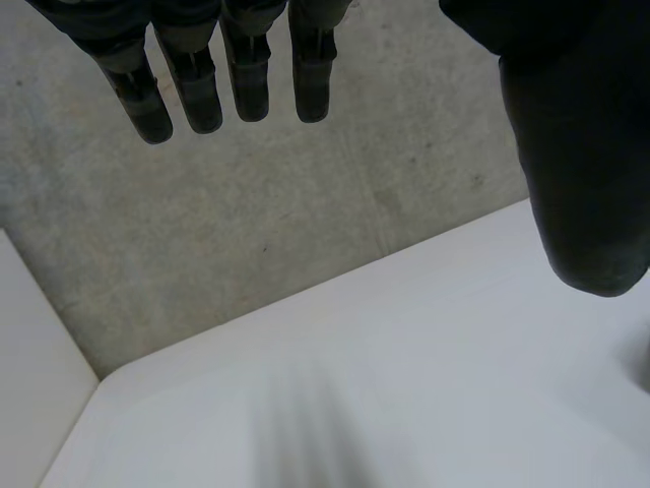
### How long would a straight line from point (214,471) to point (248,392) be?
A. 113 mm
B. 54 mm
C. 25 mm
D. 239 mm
A

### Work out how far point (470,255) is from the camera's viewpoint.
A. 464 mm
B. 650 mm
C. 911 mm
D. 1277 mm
B

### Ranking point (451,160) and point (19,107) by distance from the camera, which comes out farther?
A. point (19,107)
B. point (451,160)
B

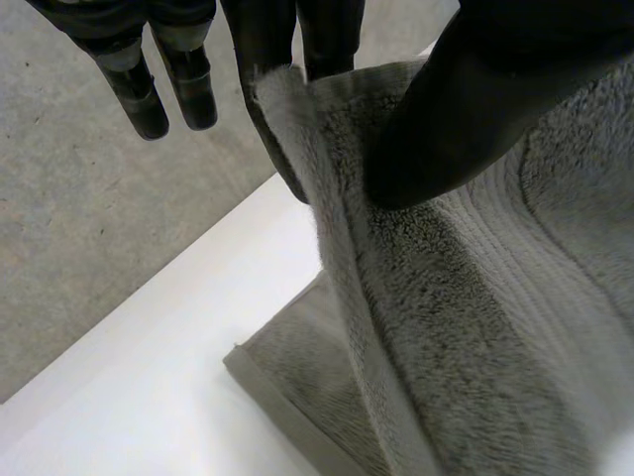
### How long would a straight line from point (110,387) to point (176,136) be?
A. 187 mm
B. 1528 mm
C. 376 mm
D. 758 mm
C

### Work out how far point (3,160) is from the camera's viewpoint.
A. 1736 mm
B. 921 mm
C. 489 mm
C

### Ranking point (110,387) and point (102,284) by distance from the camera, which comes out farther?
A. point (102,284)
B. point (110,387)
A

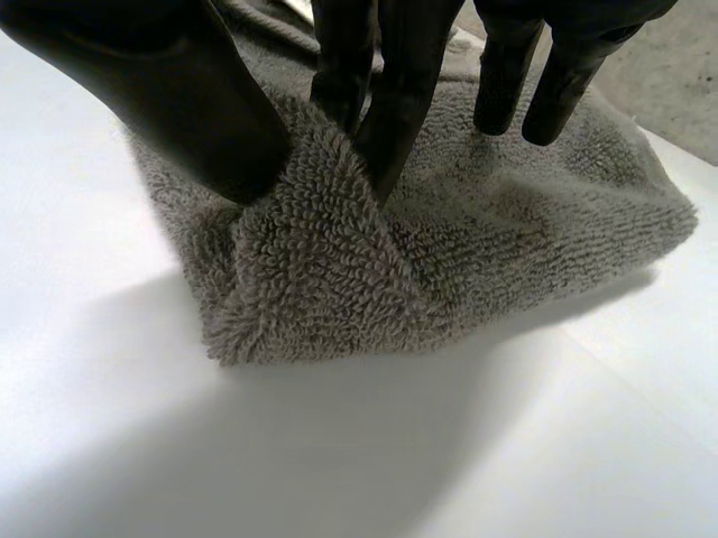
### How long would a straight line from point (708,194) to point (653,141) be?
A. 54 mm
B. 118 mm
B

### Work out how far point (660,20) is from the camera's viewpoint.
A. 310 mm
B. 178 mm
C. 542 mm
C

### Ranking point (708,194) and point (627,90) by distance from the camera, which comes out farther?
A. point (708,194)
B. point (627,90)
B

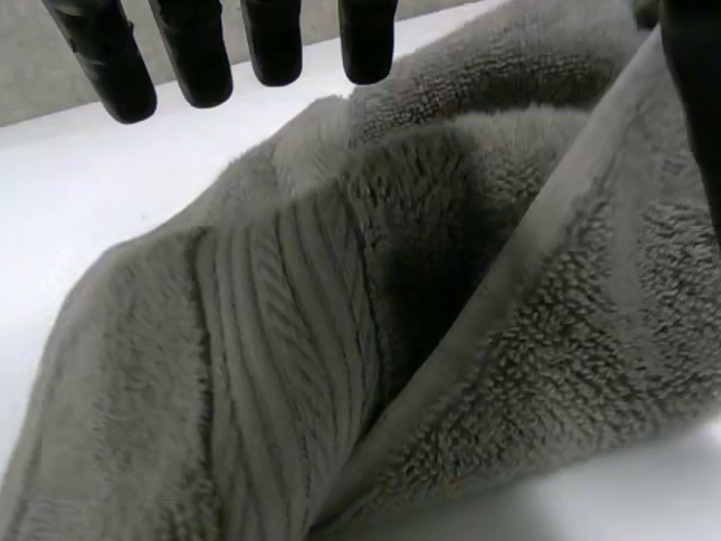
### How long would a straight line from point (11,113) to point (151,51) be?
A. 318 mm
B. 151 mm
B

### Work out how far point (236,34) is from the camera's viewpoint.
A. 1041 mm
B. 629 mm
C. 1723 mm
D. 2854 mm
B

